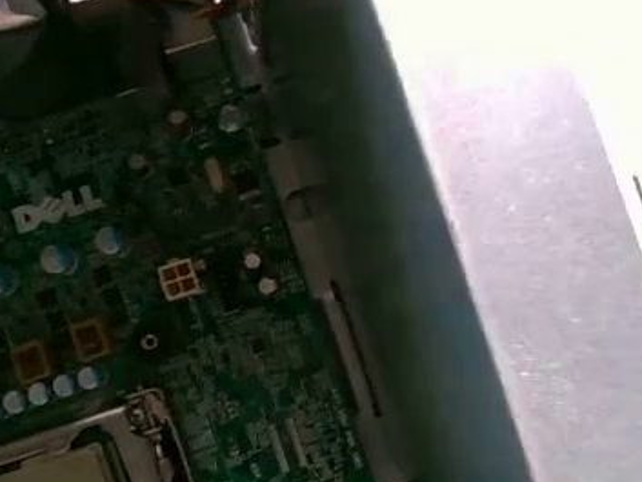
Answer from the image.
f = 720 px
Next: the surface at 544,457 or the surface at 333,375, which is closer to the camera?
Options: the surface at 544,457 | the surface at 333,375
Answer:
the surface at 544,457
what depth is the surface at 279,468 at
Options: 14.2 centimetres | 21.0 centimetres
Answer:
21.0 centimetres
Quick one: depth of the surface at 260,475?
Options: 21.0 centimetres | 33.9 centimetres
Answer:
21.0 centimetres
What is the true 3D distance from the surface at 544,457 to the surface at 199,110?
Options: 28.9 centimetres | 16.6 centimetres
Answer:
16.6 centimetres
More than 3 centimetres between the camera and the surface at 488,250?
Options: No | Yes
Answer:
Yes
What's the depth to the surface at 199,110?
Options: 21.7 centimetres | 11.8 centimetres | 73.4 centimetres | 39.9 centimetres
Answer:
21.7 centimetres
